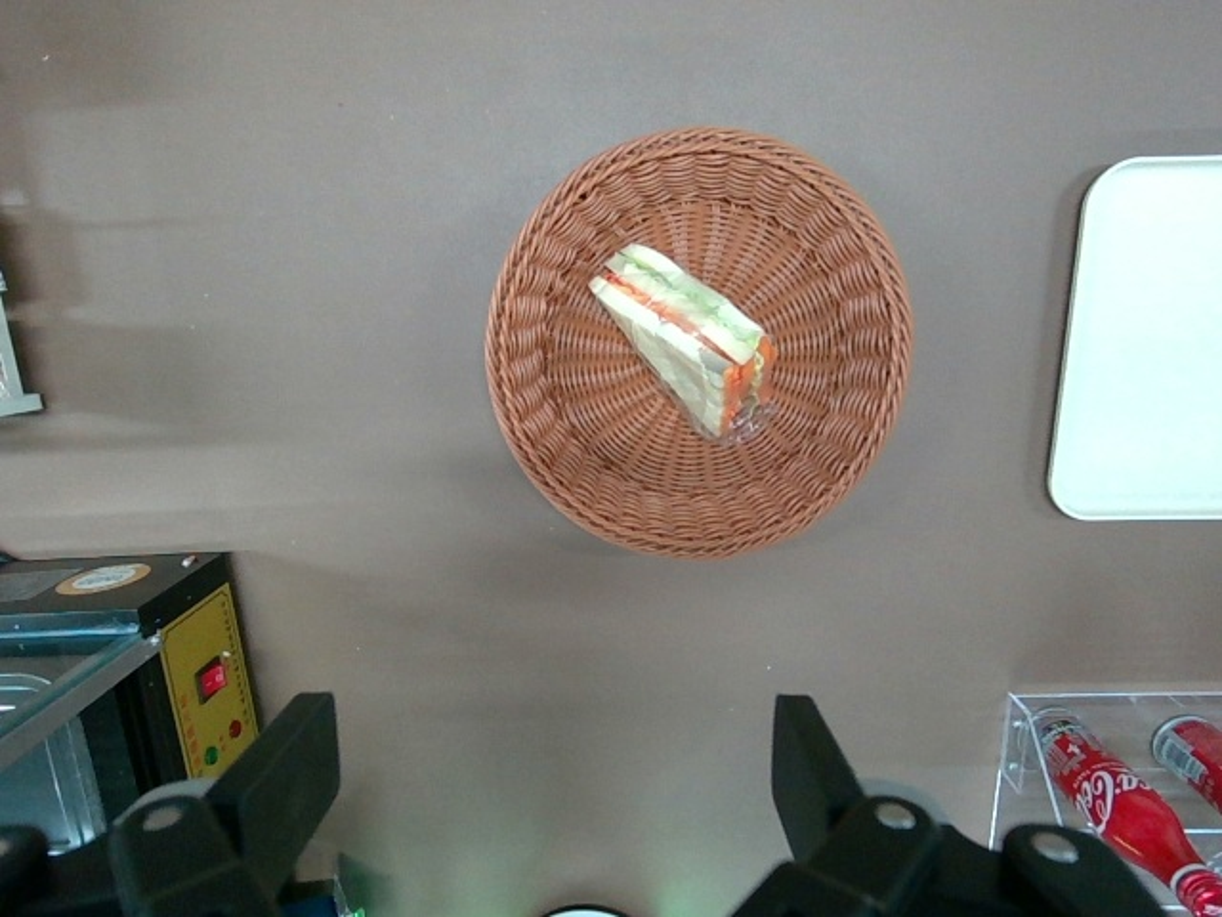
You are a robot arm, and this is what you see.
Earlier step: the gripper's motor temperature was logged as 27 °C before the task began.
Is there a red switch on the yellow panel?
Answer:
Yes, there is.
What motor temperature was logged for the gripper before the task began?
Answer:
The gripper's motor temperature was logged as 27 °C.
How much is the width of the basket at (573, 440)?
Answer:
29.2 centimetres
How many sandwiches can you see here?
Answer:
One
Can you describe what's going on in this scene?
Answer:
A wrapped sandwich sits in a round wicker basket on a grey surface, with a white tray off to the right. A black and yellow machine is at the lower left, and a clear container holding red drinks is at the lower right. Two black gripper fingers reach in from the bottom edge.
